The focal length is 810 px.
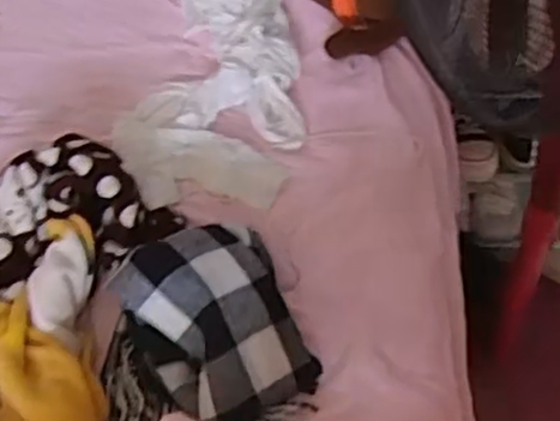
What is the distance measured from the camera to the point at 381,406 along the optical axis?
892 mm

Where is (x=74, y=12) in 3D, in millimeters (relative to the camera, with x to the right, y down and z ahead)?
(-329, -317, 1288)

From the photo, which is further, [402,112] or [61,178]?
[402,112]

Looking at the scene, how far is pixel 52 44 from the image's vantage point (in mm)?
1275

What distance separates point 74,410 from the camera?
2.608 ft

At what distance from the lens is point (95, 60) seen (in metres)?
1.247

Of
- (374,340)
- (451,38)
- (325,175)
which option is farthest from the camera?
(325,175)

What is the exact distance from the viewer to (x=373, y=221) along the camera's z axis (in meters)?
1.025

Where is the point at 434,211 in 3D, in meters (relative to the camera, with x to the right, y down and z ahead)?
(0.197, 0.002, 1.030)

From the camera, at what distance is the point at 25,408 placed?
31.55 inches

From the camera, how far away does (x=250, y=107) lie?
3.781ft

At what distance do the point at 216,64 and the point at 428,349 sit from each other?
0.564 meters

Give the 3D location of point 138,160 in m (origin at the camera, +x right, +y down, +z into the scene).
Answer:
(-0.196, -0.070, 1.111)

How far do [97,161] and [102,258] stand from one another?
0.120 m

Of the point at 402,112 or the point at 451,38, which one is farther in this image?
the point at 402,112

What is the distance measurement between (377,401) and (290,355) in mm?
109

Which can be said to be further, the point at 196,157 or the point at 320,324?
the point at 196,157

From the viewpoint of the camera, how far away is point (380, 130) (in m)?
1.106

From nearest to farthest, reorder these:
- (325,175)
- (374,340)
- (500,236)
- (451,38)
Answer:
(451,38), (374,340), (325,175), (500,236)

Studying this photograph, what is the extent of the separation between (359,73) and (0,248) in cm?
55.5

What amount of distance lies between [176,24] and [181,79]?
0.110 meters

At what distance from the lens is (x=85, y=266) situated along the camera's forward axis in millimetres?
937

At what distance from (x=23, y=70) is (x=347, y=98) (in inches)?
20.71
